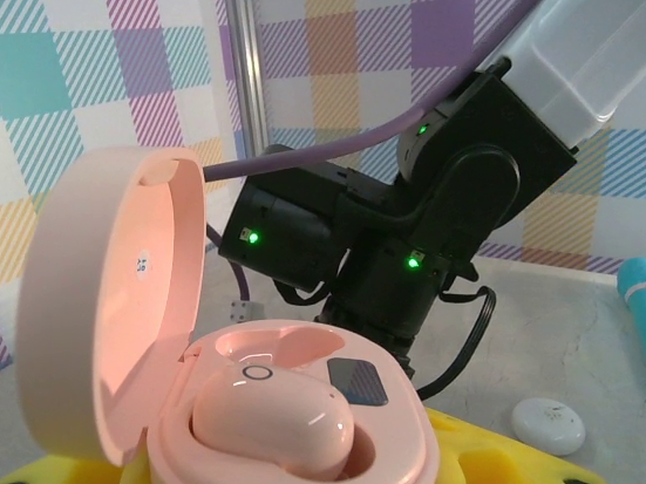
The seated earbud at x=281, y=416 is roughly 1.2 centimetres across.
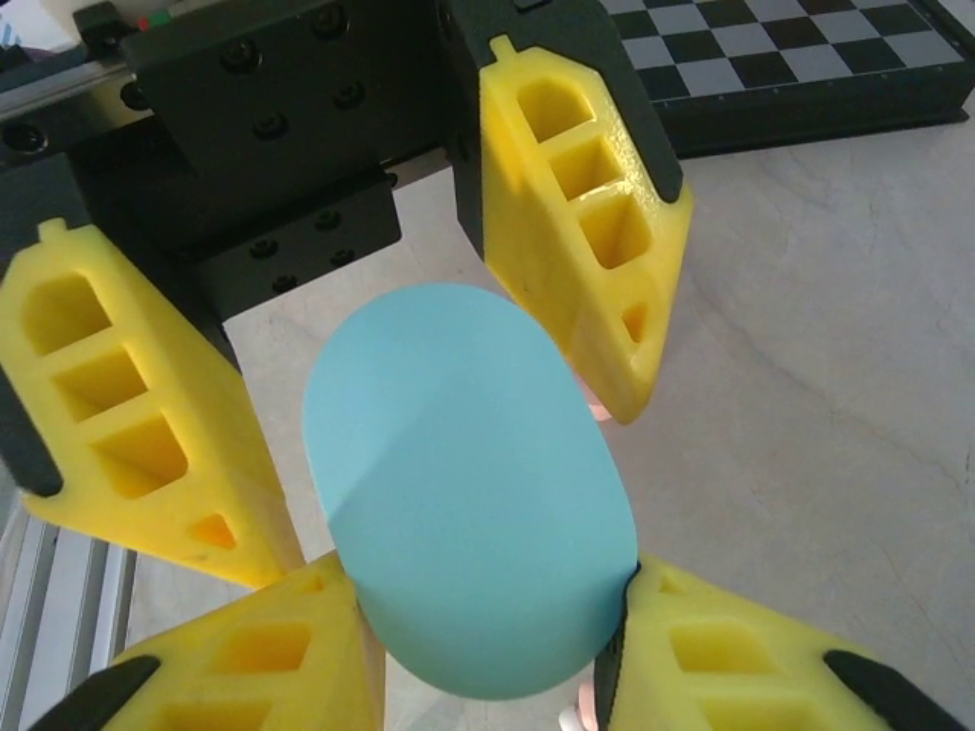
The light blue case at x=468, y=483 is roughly 3.9 centimetres across.
